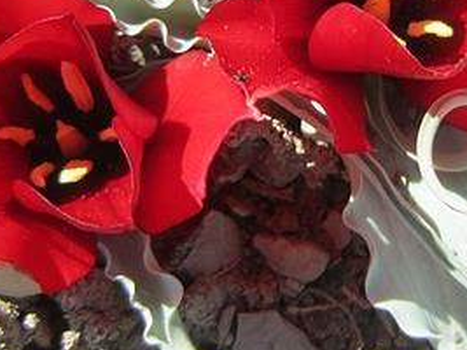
Between pixel x=14, y=216 and pixel x=301, y=333, the one closer to the camera is pixel x=14, y=216.
Depth-wise, of pixel x=375, y=349 and pixel x=151, y=118, the nearer is pixel x=151, y=118.
The distance between the lens and the black flower center @ x=65, y=132 is 0.168 meters.
